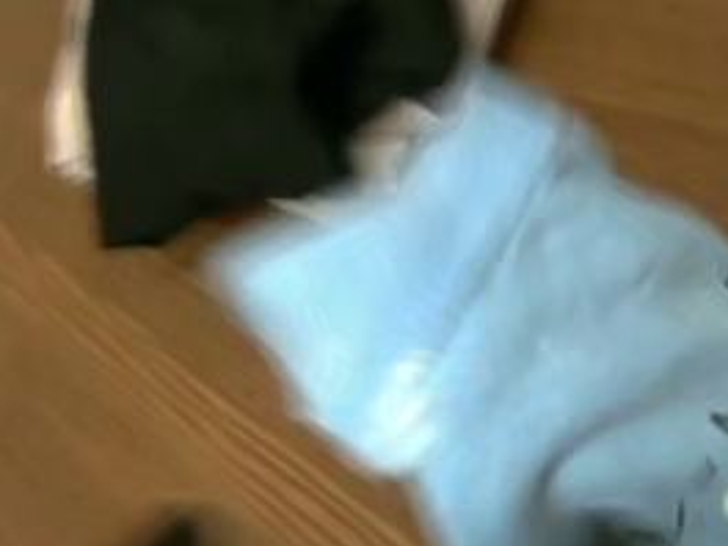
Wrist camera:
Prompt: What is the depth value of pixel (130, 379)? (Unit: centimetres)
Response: Somewhere near 50.5 cm.

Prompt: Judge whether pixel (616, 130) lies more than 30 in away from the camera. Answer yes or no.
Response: no

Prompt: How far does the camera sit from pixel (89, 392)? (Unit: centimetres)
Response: 52.0 cm, roughly.

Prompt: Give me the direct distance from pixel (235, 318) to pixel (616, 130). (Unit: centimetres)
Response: I get 21.7 cm.

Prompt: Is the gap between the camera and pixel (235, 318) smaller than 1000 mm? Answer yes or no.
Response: yes

